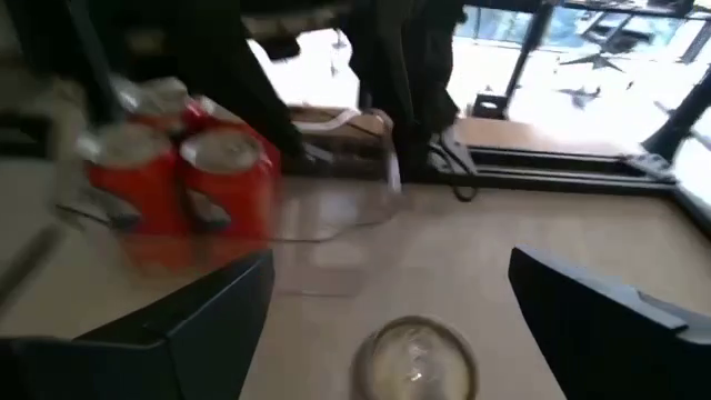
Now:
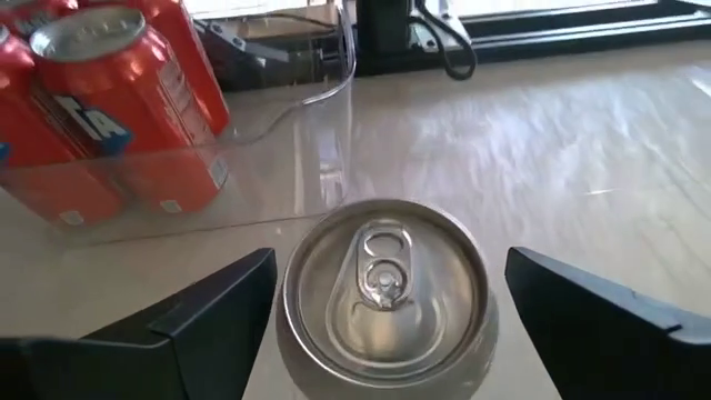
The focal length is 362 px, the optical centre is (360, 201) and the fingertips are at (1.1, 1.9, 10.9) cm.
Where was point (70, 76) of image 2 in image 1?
[206, 179]
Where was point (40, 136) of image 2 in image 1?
[165, 211]
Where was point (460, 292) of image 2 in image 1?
[461, 380]
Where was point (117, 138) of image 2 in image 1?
[222, 223]
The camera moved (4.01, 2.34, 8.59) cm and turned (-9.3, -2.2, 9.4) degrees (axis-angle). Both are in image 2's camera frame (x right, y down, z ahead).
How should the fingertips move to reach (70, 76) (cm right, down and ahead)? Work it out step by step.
Match in image 1: (206, 179)
Lens distortion: small
With the camera's turn undone = (206, 179) rotated by (9.3, 2.2, -9.4) degrees = (213, 145)
Shift in x = 213 - 70 = 143 px
Pixels from centre = 213 - 360 = -147 px
Depth = (focal length * move right - pixels from centre * move ahead) / shift = (362 * 4.01 - (-147) * 8.59) / 143 = (1451.62 - (-1262.73)) / 143 = 2714.35 / 143 = 19.0 cm
Right of the camera: about -15.5 cm
Down from the camera: about -6.7 cm
Offset = (right, down, depth) - fingertips = (-15.5, -6.7, 19.0) - (1.1, 1.9, 10.9) = (-16.6, -8.6, 8.1) cm
Is that point where the fingertips would close? no
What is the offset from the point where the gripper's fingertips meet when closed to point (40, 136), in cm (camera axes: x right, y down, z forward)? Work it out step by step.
Match in image 1: (165, 211)
Lens distortion: small
With the camera's turn undone = (165, 211) rotated by (9.3, 2.2, -9.4) degrees = (182, 183)
Shift in x = 182 - 40 = 142 px
Pixels from centre = 182 - 360 = -178 px
Depth = (focal length * move right - pixels from centre * move ahead) / shift = (362 * 4.01 - (-178) * 8.59) / 142 = (1451.62 - (-1529.02)) / 142 = 2980.64 / 142 = 21.0 cm
Right of the camera: about -18.9 cm
Down from the camera: about -3.8 cm
Offset = (right, down, depth) - fingertips = (-18.9, -3.8, 21.0) - (1.1, 1.9, 10.9) = (-20.0, -5.7, 10.1) cm
Is that point where the fingertips would close? no
